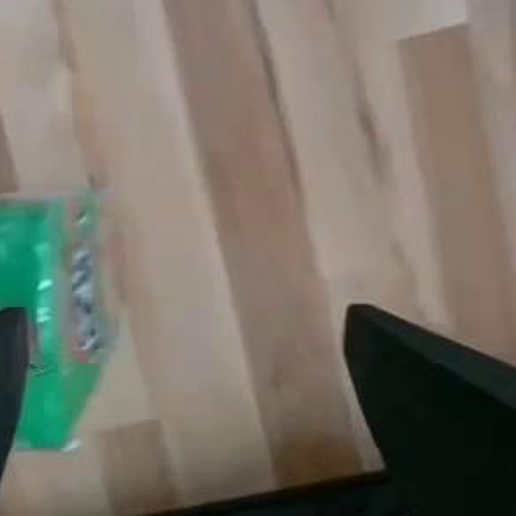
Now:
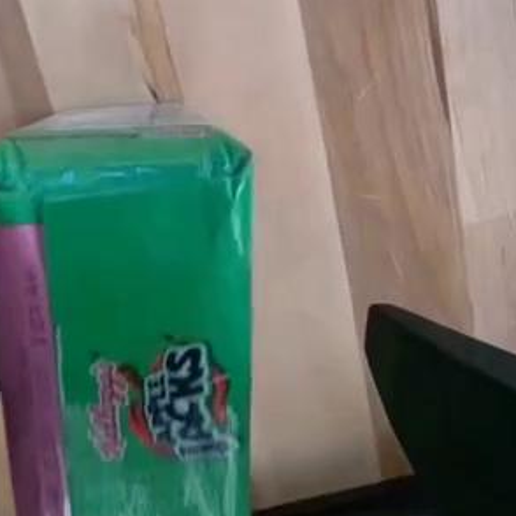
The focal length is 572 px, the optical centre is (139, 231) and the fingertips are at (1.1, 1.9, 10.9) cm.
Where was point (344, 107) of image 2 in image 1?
[226, 191]
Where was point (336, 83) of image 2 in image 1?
[217, 172]
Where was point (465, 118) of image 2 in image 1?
[316, 200]
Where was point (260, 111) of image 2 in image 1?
[163, 192]
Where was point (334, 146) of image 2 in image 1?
[218, 215]
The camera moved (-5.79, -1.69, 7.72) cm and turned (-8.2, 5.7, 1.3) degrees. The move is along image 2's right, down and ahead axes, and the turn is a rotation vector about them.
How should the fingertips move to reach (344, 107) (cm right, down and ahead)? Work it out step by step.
In image 1: (226, 191)
Lens distortion: small
Corrected for the turn = (226, 191) rotated by (8.2, -5.7, -1.3) degrees = (168, 107)
Parallax in x = 168 - 344 = -176 px
Pixels from centre = 168 - 139 = 29 px
Depth = (focal length · move right - pixels from centre · move ahead) / parallax = (572 · (-5.79) - 29 · 7.72) / (-176) = (-3311.88 - 223.88) / (-176) = -3535.76 / (-176) = 20.1 cm
Right of the camera = (x - centre x) · depth / focal length = (344 - 139) · 20.1 / 572 = 7.2 cm
Down from the camera = (y - centre y) · depth / focal length = (107 - 231) · 20.1 / 572 = -4.4 cm
Offset = (right, down, depth) - fingertips = (7.2, -4.4, 20.1) - (1.1, 1.9, 10.9) = (6.1, -6.3, 9.2) cm
Would closing now pinch that exact spot? no
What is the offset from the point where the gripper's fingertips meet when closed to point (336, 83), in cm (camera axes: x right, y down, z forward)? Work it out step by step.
In image 1: (217, 172)
Lens distortion: small
Corrected for the turn = (217, 172) rotated by (8.2, -5.7, -1.3) degrees = (158, 87)
Parallax in x = 158 - 336 = -178 px
Pixels from centre = 158 - 139 = 19 px
Depth = (focal length · move right - pixels from centre · move ahead) / parallax = (572 · (-5.79) - 19 · 7.72) / (-178) = (-3311.88 - 146.68) / (-178) = -3458.56 / (-178) = 19.4 cm
Right of the camera = (x - centre x) · depth / focal length = (336 - 139) · 19.4 / 572 = 6.7 cm
Down from the camera = (y - centre y) · depth / focal length = (83 - 231) · 19.4 / 572 = -5.0 cm
Offset = (right, down, depth) - fingertips = (6.7, -5.0, 19.4) - (1.1, 1.9, 10.9) = (5.6, -6.9, 8.5) cm
Would closing now pinch that exact spot? no
